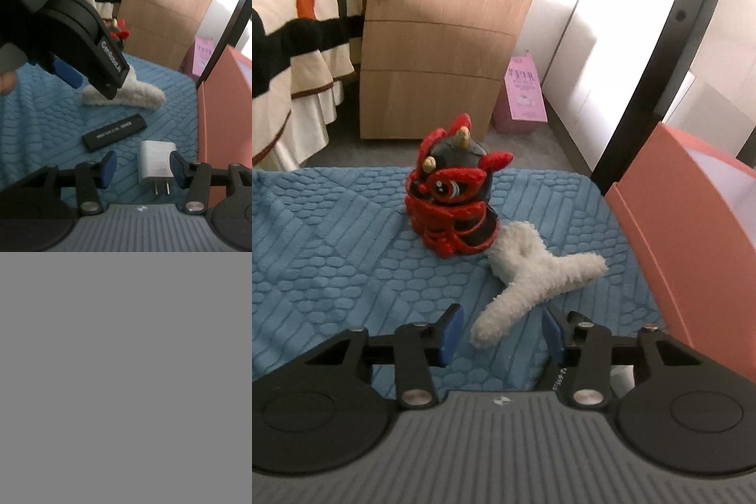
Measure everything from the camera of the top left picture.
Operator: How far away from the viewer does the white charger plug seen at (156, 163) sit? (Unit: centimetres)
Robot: 18.1 centimetres
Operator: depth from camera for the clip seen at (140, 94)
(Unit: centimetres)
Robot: 23.8 centimetres
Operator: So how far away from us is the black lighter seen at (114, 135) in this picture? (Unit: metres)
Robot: 0.216 metres
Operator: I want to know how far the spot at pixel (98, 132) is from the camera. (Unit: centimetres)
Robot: 21.4 centimetres
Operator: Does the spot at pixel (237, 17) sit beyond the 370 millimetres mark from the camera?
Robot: No
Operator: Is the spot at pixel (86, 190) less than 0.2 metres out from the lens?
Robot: Yes
